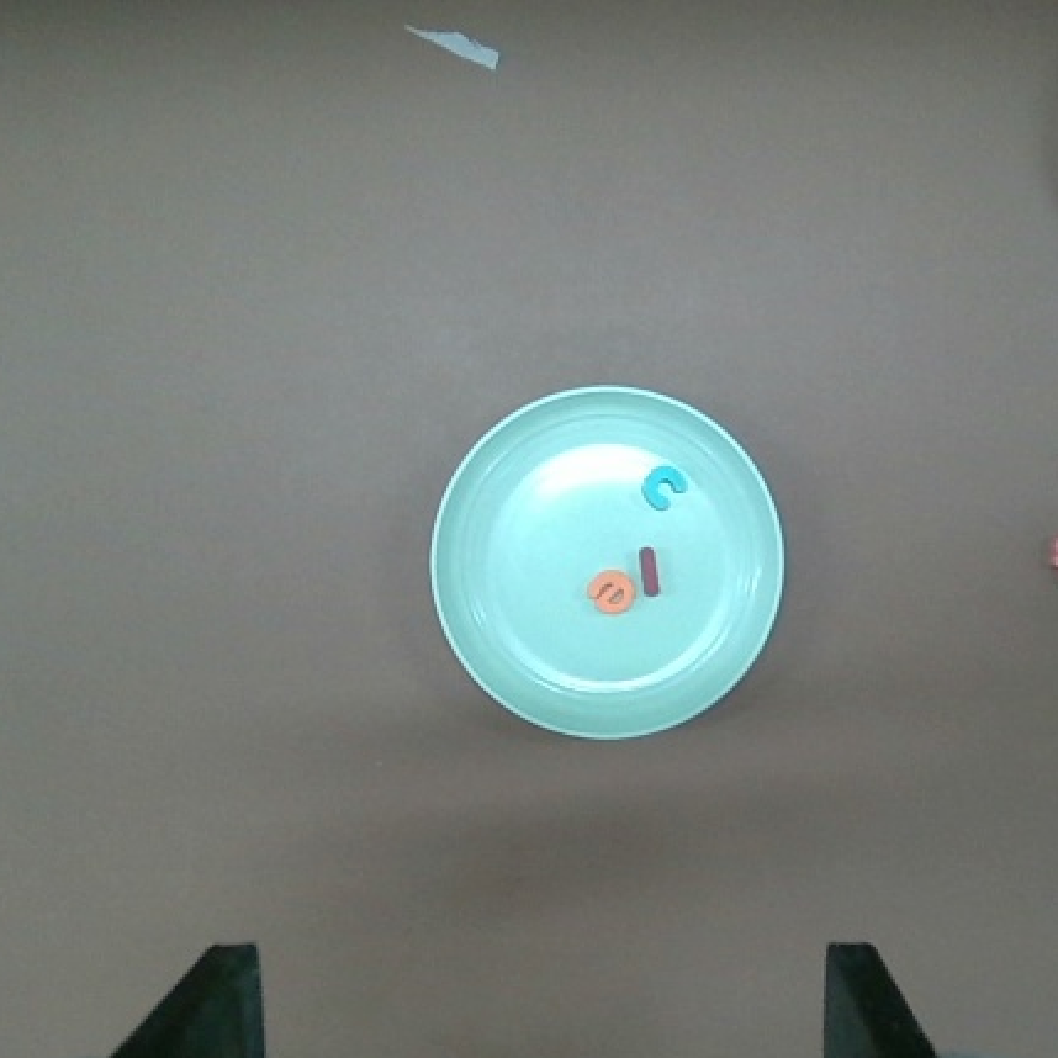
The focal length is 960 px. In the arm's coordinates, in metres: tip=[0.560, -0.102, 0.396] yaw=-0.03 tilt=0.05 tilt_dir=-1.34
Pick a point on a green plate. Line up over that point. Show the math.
Green plate: at (553, 642)
Where the gripper would land: (581, 619)
Offset right in the picture: about -0.016 m
Offset up in the picture: about -0.012 m
Picture right, in the arm's axes = (cos(yaw), sin(yaw)) = (cos(-0.03), sin(-0.03)) = (1.000, -0.030)
Picture up, in the arm's axes = (-sin(yaw), cos(yaw)) = (0.030, 1.000)
Move = offset right * picture right + offset up * picture up = -0.016 * (1.000, -0.030) + (-0.012) * (0.030, 1.000) = (-0.016, -0.012) m
Goal = tip + move = (0.560, -0.102) + (-0.016, -0.012) = (0.544, -0.114) m
Length of the move = sqrt((-0.016)^2 + (-0.012)^2) = 0.02000 m
Already lined up (within 0.02 m)? 0.02000 >= 0.02, so no
